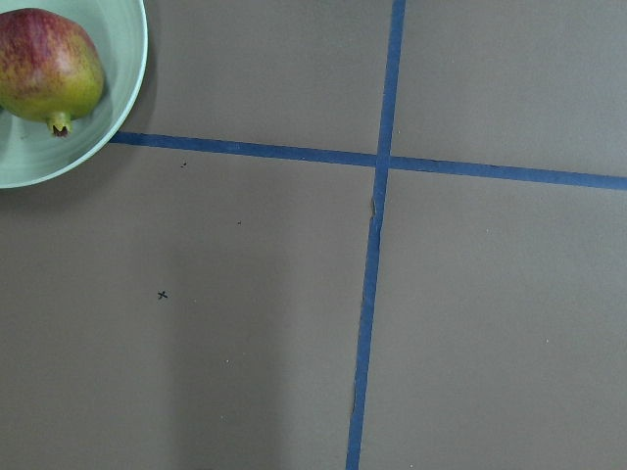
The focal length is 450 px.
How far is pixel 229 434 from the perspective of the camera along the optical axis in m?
0.37

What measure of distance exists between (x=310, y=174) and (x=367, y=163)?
4.7 cm

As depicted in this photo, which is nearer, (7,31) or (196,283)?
(7,31)

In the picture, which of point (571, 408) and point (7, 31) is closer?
point (7, 31)

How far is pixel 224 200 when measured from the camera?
36.7 cm

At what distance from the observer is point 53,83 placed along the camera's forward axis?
0.30 m

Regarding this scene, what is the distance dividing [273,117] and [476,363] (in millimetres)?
257

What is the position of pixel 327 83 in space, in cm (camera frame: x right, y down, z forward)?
(1.0, -12.1, 36.6)

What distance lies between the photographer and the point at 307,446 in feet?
1.20

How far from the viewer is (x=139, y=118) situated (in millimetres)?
369

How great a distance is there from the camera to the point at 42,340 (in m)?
0.37

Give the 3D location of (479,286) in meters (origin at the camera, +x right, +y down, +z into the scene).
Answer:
(0.132, 0.042, 0.363)

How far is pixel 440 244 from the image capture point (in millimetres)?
364

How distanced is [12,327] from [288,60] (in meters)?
0.31

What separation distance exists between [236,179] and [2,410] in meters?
0.27

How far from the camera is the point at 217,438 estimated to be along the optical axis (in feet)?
1.20

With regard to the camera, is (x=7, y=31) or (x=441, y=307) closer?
(x=7, y=31)

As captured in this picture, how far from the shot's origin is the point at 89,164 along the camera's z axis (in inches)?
14.53

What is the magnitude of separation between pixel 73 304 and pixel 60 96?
0.17m

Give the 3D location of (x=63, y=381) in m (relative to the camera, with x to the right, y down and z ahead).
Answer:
(-0.206, 0.121, 0.369)

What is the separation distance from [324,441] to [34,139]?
33.7 cm
